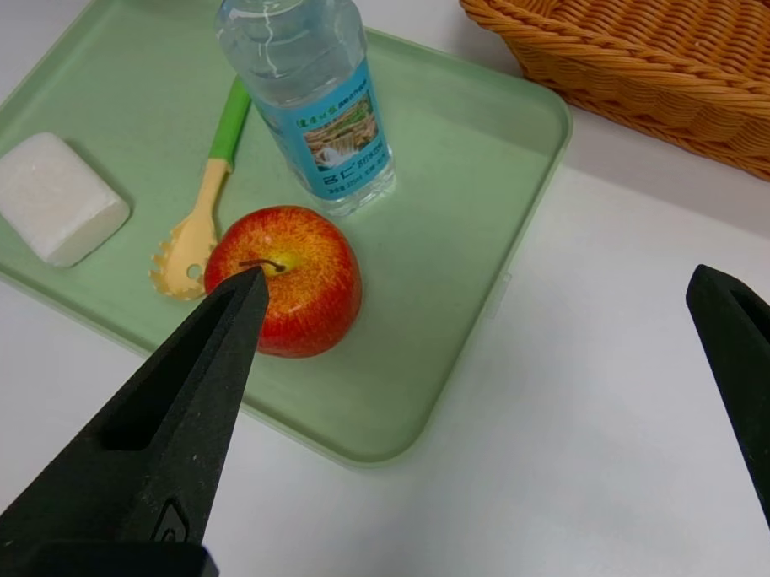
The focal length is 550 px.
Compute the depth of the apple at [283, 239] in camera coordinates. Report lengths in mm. 272 mm
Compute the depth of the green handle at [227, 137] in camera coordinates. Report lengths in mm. 364 mm
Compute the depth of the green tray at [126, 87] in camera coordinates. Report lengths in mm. 402 mm
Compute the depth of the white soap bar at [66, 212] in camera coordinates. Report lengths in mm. 337 mm
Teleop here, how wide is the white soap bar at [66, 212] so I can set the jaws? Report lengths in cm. 5.8 cm
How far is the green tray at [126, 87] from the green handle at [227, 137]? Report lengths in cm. 10.9 cm
